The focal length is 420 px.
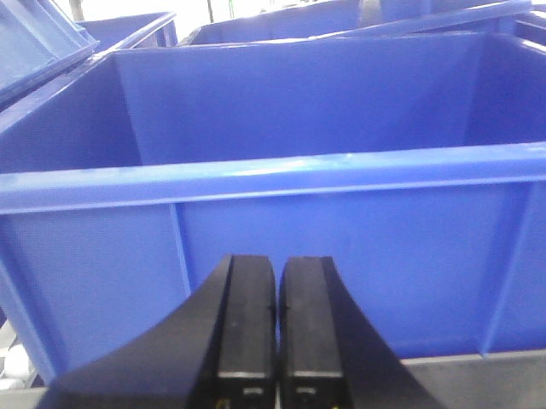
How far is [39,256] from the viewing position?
0.241 meters

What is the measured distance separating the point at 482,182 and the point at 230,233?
13.6 centimetres

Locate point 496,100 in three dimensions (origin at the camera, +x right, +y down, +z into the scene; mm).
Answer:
(264, -97, 479)

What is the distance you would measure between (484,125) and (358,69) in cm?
16.2

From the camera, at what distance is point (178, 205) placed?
0.739 feet

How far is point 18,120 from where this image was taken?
290 mm

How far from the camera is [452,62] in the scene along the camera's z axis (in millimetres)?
508

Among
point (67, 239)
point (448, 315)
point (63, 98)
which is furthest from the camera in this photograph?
point (63, 98)

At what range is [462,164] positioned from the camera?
0.212 meters

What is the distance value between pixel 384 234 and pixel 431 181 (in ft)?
0.150

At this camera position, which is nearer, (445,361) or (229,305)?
(229,305)

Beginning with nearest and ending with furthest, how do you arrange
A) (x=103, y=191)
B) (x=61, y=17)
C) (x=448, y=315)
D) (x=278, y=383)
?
(x=278, y=383), (x=103, y=191), (x=448, y=315), (x=61, y=17)

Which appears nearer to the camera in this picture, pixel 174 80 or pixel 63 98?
pixel 63 98

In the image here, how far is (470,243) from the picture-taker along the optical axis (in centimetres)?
25.3

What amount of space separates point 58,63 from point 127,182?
0.270 metres

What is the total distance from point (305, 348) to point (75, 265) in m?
0.204

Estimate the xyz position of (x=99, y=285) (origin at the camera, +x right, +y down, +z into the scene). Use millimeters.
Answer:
(-99, 61, 256)

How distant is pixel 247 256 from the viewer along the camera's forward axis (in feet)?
0.403

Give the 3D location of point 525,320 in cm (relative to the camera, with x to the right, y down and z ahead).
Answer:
(17.4, 9.0, 28.1)

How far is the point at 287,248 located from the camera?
24.7 centimetres

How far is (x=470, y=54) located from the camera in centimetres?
50.5

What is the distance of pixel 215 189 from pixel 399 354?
7.44 inches

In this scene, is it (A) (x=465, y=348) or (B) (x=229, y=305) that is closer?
(B) (x=229, y=305)
